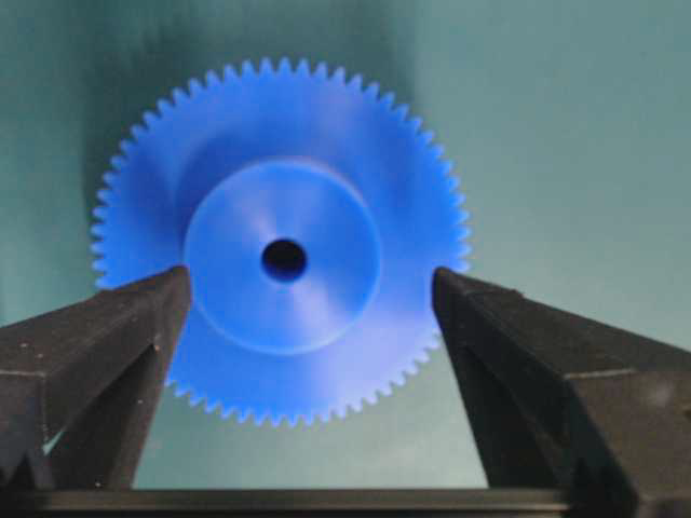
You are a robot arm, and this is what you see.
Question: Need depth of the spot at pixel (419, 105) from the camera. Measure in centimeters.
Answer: Depth: 19.9 centimeters.

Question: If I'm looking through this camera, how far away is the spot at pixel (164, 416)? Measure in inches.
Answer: 8.5 inches, roughly.

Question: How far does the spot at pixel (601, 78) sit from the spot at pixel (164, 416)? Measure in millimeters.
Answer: I'd say 168 millimeters.

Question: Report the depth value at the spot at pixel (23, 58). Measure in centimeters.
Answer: About 19.0 centimeters from the camera.

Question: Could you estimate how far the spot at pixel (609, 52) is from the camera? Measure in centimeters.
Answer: I'd say 20.1 centimeters.

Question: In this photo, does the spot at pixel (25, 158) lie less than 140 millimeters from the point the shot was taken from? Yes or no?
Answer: No

